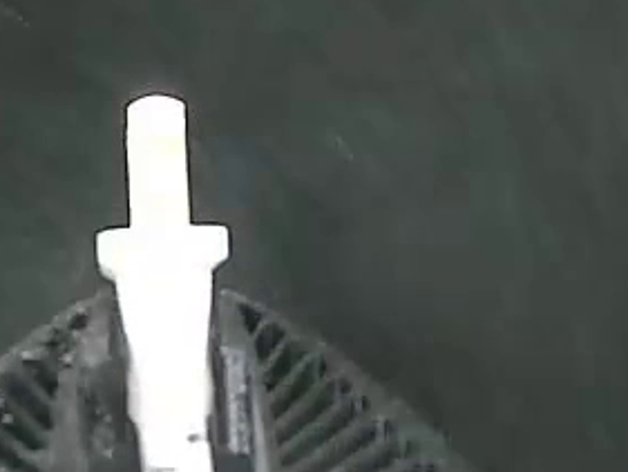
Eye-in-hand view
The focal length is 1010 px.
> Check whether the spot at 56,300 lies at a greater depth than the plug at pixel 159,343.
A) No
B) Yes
B)
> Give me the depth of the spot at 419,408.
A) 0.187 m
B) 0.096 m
A)
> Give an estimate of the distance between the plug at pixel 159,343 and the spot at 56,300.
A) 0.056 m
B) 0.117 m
A)
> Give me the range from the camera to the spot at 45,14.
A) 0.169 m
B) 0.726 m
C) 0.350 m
A)
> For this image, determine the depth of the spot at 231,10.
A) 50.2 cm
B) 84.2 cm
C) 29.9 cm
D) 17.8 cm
D)
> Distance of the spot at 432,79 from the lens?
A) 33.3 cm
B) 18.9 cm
B)
